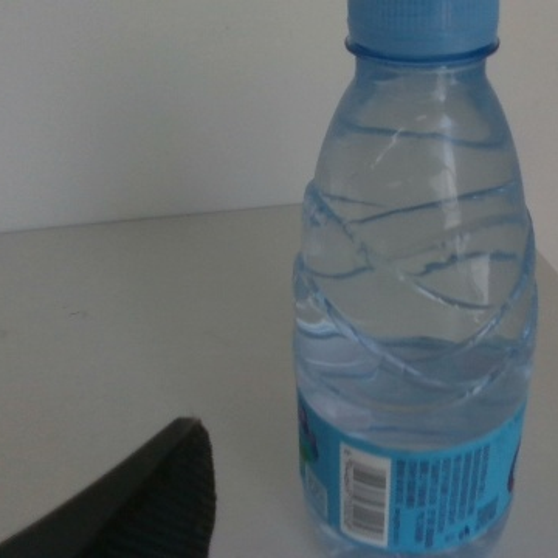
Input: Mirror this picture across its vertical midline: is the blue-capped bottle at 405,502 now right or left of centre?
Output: Left.
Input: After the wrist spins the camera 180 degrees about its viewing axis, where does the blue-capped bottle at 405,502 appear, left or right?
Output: Left.
